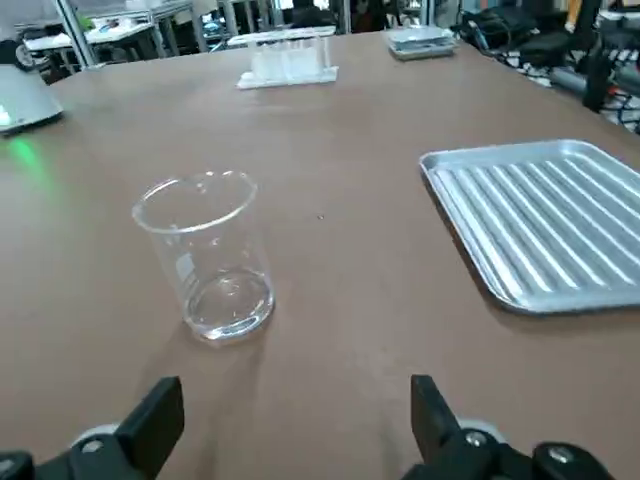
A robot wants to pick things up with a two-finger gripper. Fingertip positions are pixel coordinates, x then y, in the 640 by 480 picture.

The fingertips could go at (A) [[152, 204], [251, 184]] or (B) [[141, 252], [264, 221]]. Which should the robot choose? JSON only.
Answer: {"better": "B", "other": "misses"}

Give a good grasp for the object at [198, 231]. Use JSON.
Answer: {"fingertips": [[142, 255], [271, 216]]}

